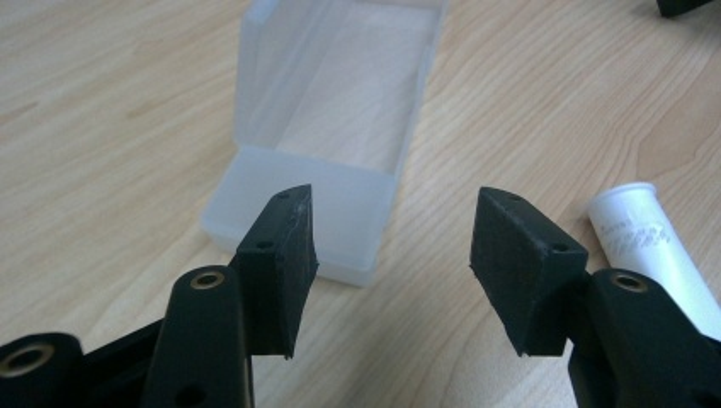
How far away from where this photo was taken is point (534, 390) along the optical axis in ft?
0.428

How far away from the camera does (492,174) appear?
0.182 meters

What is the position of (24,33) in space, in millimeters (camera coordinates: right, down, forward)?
(-241, -123, 264)

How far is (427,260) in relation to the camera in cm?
15.9

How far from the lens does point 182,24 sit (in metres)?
0.262

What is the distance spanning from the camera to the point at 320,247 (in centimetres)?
13.9

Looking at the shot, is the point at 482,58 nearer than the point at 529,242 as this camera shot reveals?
No

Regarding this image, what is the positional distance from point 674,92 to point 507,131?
0.102m

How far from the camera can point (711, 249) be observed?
156mm

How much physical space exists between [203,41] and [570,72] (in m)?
0.237

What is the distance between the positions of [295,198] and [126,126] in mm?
167

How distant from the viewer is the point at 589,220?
16.6 cm

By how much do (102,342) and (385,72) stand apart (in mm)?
197

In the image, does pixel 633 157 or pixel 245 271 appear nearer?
pixel 245 271

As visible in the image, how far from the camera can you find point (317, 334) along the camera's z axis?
144 millimetres

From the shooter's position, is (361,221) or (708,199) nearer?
(361,221)

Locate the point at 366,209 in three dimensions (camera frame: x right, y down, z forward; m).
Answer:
(0.002, 0.002, 0.146)
